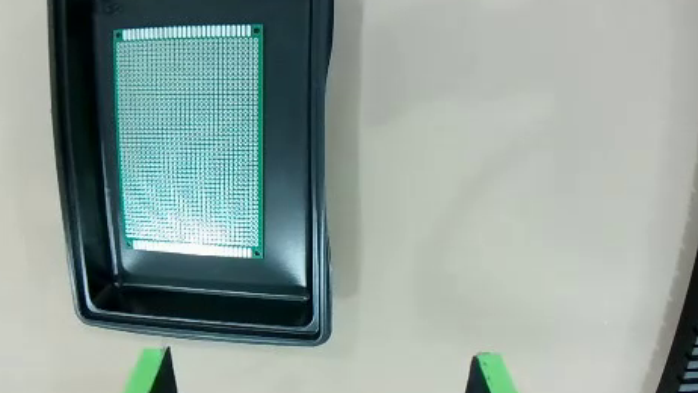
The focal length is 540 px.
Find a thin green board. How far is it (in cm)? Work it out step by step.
Position in the image: (186, 80)
Edge pixels: (188, 26), (188, 253)
Size in pixels = 253 - 26 = 227 px
Real size ≈ 12.0 cm
Depth = focal length × real size / size in pixels = 540 × 12.0 / 227 = 28.5 cm
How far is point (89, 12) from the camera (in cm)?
25.1
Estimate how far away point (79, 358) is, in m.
0.33
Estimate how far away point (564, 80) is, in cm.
23.7
